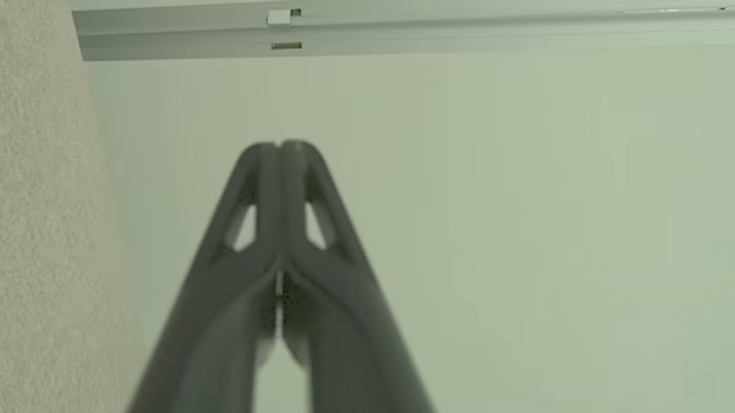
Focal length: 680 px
In the comparison between the surface at (200, 182) and the surface at (65, 164), the closer to the camera is the surface at (65, 164).
The estimated depth of the surface at (250, 53) from the camera is 29 inches.
The range from the camera to the surface at (25, 329) is 12 inches.
The straight-line distance between the surface at (250, 53) and the surface at (106, 345) is 16 inches.
Depth-wise, of the surface at (106, 345) and the surface at (142, 168), the nearer is the surface at (106, 345).
The Euclidean distance from the surface at (17, 81) to the surface at (200, 182) measures 21 inches.
